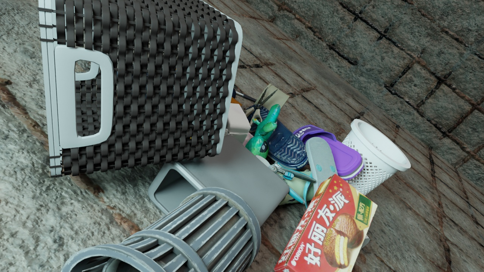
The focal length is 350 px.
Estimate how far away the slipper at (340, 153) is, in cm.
94.9
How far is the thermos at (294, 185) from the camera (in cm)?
86.4
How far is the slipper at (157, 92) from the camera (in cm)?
77.7
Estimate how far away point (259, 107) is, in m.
0.958
